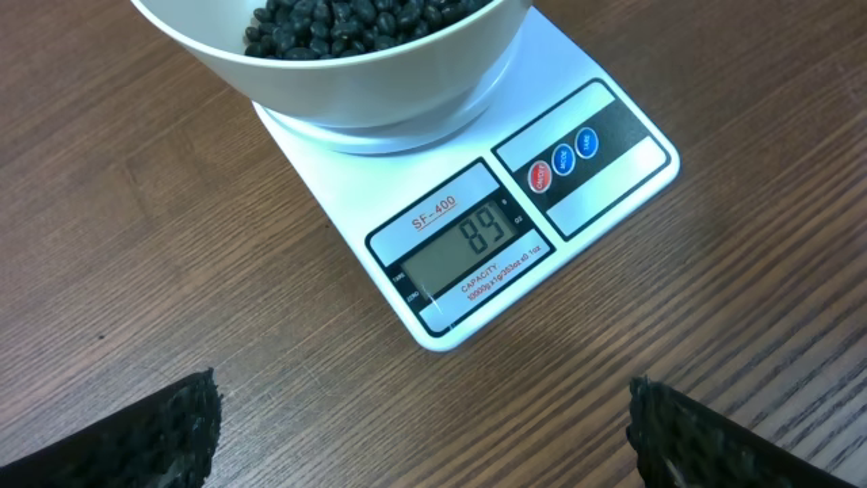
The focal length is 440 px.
Prompt: how much to nudge the hand left or right for the bowl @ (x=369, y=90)
Measure in meters.
Response: Close to 0.021 m left.

Prompt: I'd like the distance from the camera to the bowl. Measure in meters.
Response: 0.145 m or so.

Prompt: How big is the gap between the gripper tips and the scale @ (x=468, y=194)? Measure in meters.
Response: Roughly 0.122 m.

Prompt: Hey, is the display within 0.18 m of your fingertips right now?
Response: Yes

